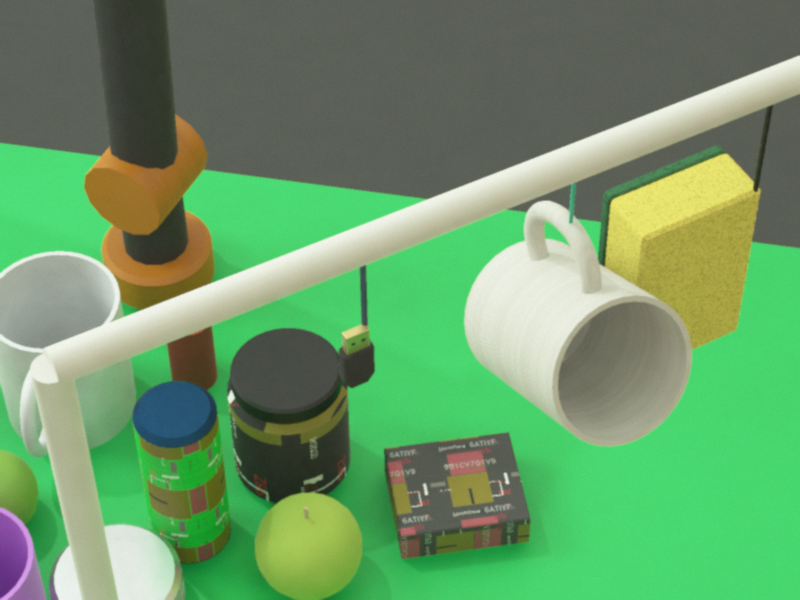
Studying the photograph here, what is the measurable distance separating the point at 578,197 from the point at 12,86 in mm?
861

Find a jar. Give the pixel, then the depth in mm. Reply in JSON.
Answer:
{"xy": [288, 414], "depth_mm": 1293}

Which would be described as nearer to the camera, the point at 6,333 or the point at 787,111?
the point at 6,333

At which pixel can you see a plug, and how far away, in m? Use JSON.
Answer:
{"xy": [356, 356], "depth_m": 0.929}

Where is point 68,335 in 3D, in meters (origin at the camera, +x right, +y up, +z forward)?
(-0.237, -0.025, 1.439)

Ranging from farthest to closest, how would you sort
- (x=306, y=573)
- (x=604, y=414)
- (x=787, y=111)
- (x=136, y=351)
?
(x=787, y=111) > (x=306, y=573) > (x=604, y=414) > (x=136, y=351)

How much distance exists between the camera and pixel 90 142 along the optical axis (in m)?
2.909

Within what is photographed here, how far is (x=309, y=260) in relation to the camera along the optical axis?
87.0 centimetres

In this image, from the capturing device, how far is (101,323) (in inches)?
55.91

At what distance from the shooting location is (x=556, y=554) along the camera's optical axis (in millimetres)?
1339

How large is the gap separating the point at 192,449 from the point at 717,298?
1.189 feet

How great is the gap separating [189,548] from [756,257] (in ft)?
1.619

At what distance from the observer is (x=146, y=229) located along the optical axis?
1.420 meters

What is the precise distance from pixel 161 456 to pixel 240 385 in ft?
0.278

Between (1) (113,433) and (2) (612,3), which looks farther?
(2) (612,3)

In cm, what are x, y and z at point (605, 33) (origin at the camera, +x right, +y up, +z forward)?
(31.3, 40.6, 306.1)

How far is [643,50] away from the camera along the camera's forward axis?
3.034 metres

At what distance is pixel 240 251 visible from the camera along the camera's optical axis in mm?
1526

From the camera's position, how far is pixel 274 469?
1.333m
